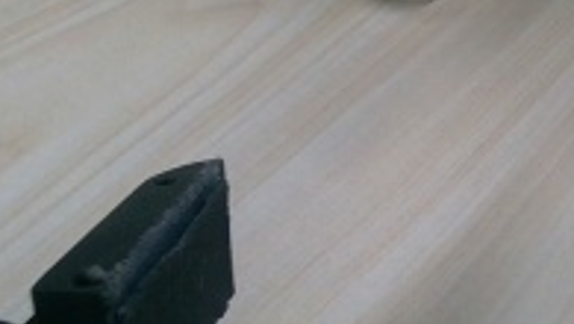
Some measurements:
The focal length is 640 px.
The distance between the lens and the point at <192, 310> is 0.09 m.
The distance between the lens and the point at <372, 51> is 0.20 m.
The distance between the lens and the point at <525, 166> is 0.18 m.
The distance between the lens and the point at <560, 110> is 0.19 m.
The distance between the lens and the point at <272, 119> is 0.18 m.
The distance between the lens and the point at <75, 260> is 0.08 m.
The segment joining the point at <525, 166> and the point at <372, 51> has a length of 0.06 m.
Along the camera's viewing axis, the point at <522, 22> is 0.22 m out.
